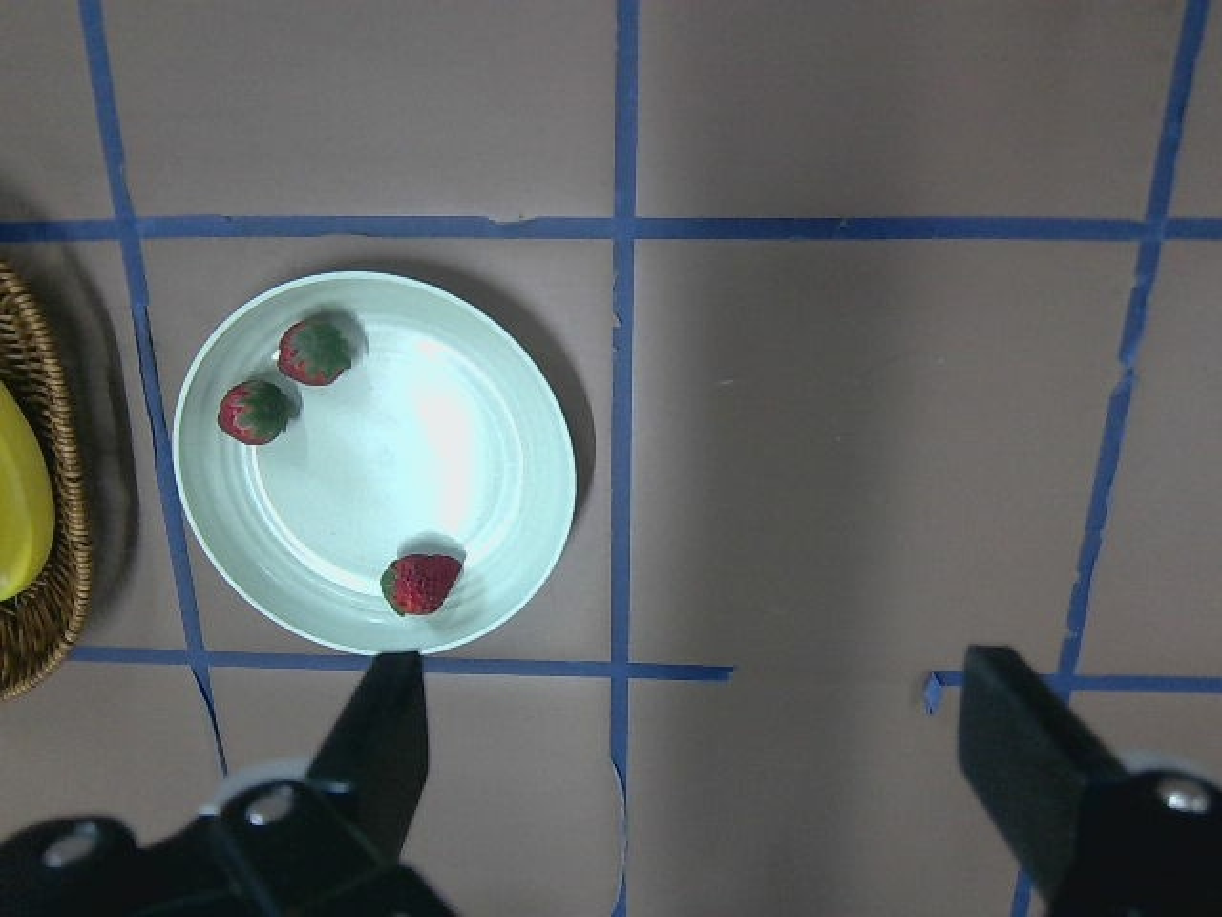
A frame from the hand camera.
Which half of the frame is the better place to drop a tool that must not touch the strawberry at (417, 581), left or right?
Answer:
Right.
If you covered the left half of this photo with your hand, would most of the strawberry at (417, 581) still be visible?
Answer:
No.
